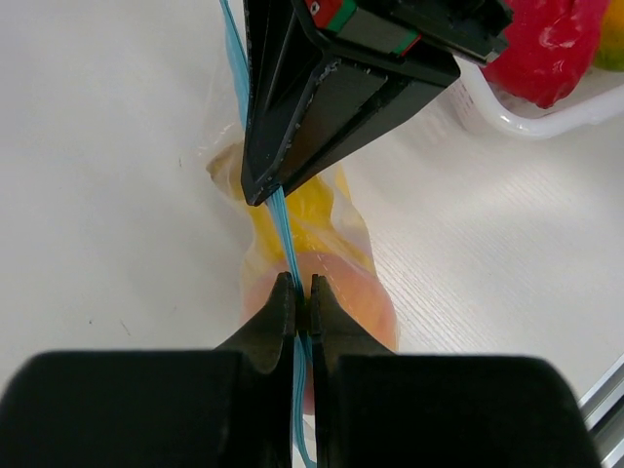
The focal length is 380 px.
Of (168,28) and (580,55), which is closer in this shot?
(580,55)

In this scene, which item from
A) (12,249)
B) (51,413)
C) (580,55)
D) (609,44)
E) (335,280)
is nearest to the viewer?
(51,413)

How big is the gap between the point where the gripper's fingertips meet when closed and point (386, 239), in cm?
20.0

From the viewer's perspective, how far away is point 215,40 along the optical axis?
0.358m

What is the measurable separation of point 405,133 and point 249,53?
0.240 metres

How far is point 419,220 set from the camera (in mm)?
338

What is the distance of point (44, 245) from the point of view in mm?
339

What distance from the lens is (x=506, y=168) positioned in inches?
13.47

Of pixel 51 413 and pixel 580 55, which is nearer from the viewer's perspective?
pixel 51 413

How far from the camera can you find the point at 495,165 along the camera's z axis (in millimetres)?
342

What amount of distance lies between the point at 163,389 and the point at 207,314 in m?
0.315

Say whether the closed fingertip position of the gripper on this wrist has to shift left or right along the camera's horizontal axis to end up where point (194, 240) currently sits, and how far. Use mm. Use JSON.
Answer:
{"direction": "left", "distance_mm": 104}

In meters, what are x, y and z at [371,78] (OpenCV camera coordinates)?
(0.015, -0.041, 0.098)

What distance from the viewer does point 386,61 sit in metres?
0.094

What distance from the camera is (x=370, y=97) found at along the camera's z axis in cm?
11.3

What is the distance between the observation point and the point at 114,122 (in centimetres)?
35.0

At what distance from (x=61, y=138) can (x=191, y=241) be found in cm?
15.7

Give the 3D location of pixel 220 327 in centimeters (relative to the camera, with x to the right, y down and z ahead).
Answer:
(-8.0, 7.8, 33.0)

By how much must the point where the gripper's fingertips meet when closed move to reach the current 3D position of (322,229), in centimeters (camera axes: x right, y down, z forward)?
(0.6, -2.3, 4.1)

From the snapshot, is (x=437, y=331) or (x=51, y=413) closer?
(x=51, y=413)

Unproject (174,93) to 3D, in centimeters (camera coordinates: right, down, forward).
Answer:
(-13.0, -13.5, 35.2)

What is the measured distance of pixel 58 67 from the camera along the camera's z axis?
356 mm

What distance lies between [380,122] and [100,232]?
30.6 centimetres

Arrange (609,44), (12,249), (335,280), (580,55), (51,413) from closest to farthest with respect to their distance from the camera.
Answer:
(51,413) < (335,280) < (580,55) < (609,44) < (12,249)

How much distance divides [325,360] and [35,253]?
14.44 inches

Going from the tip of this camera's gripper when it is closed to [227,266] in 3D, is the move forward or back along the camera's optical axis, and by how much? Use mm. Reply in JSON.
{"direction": "forward", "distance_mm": 186}

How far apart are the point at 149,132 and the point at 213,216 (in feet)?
0.329
